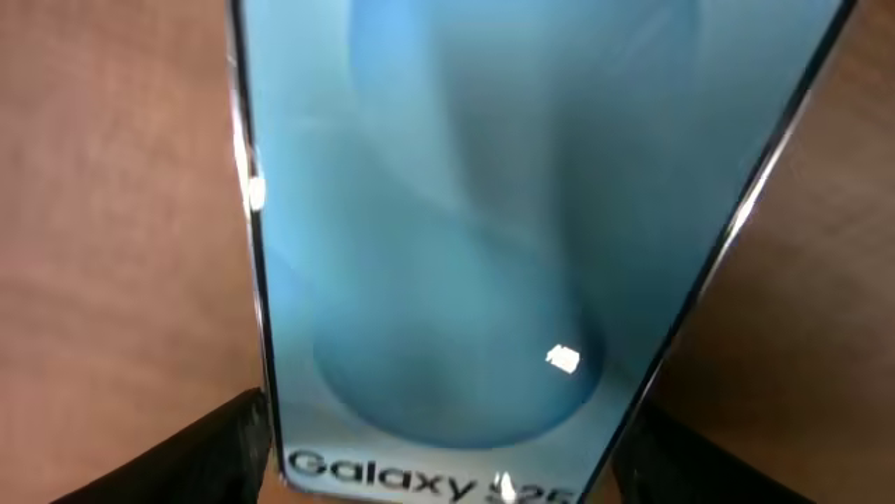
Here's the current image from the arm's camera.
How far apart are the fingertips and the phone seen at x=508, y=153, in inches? Close to 2.4 inches.
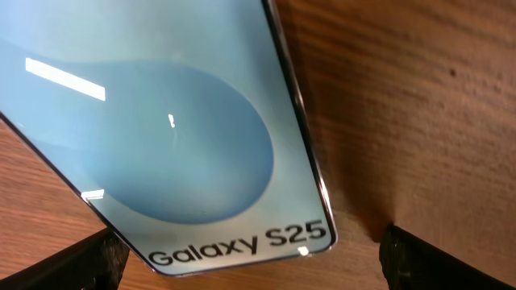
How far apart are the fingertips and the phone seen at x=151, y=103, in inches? Close to 2.3 inches.
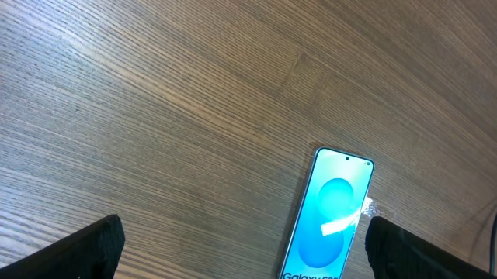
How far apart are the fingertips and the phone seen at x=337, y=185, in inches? Close to 7.0 inches.
